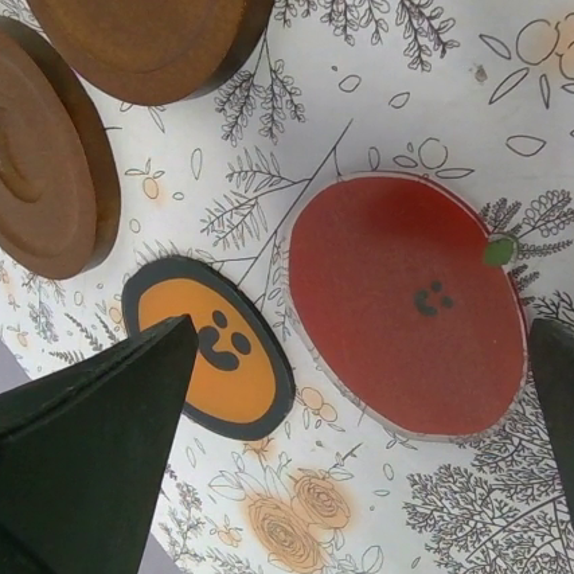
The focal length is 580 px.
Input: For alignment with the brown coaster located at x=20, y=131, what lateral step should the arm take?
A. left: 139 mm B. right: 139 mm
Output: A.
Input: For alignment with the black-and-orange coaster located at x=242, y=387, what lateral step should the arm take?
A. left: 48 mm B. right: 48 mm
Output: A.
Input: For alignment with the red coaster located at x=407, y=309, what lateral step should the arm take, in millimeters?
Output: right: 13 mm
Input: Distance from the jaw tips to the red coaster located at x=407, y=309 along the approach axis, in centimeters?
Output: 1.7 cm
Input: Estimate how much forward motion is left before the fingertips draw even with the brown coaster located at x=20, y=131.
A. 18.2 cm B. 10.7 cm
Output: B.
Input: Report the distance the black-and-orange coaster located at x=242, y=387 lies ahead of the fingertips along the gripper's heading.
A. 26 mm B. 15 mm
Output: A.
